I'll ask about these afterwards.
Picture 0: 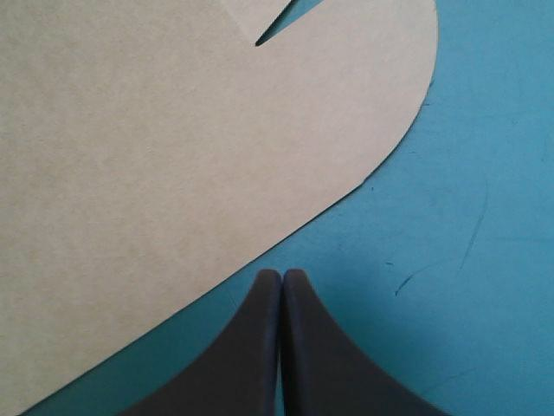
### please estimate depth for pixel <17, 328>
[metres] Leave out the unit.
0.230

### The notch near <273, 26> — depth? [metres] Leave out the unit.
0.249

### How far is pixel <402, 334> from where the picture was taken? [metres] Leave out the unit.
0.206

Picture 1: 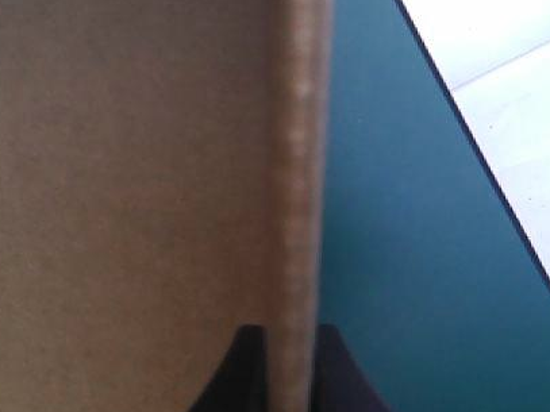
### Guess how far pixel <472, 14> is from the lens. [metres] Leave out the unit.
0.255

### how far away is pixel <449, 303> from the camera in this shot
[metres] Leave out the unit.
0.250

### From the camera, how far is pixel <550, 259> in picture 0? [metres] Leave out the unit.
0.204

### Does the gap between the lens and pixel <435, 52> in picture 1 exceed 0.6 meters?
No

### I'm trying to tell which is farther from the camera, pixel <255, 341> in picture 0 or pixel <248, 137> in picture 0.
pixel <248, 137> in picture 0

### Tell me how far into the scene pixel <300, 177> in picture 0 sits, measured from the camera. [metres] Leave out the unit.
0.228

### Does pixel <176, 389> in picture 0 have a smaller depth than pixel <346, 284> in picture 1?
Yes

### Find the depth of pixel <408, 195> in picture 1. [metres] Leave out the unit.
0.248

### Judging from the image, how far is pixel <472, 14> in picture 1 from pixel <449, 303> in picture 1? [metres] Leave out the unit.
0.110

